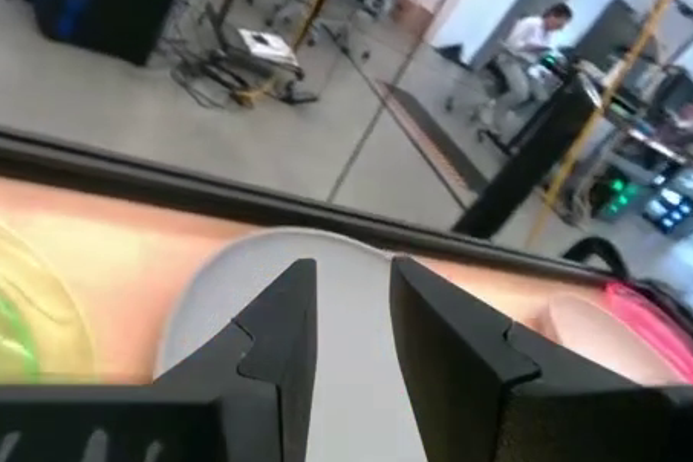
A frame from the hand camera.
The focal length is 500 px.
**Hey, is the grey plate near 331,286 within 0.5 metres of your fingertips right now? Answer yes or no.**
Yes

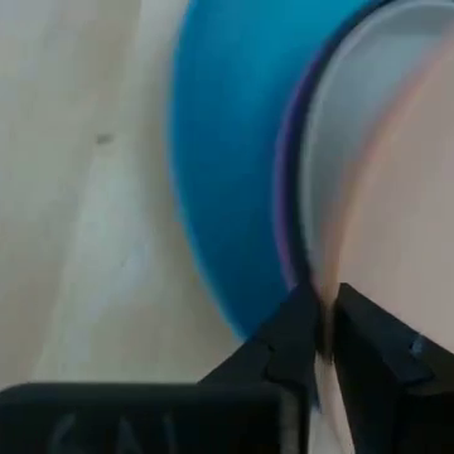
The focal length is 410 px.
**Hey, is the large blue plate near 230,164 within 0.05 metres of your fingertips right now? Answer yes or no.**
No

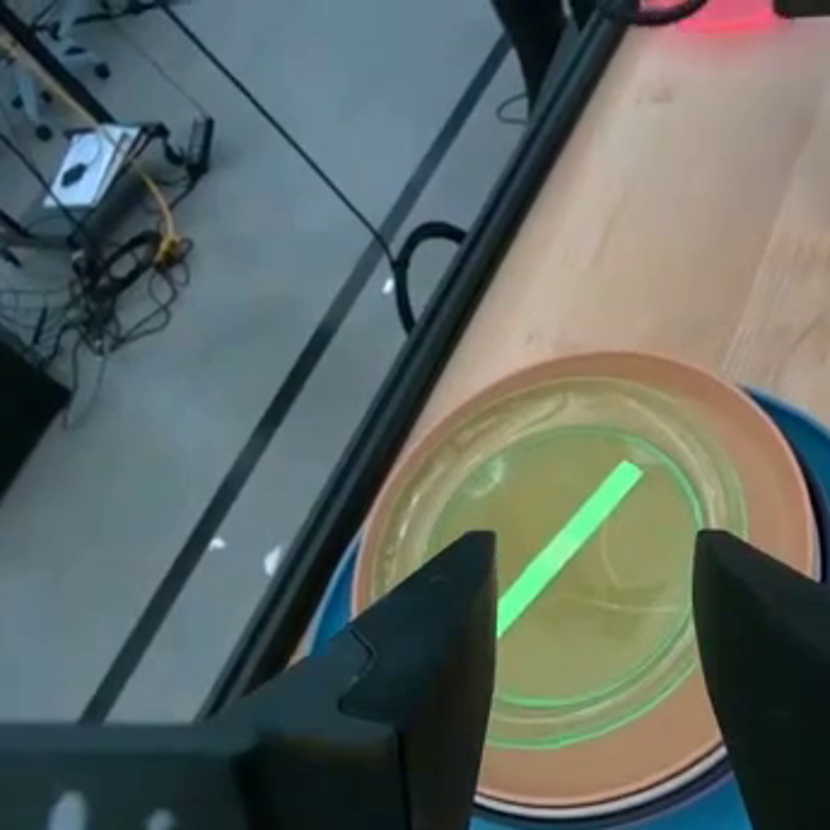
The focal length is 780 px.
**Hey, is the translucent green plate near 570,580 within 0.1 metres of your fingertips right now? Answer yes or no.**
No

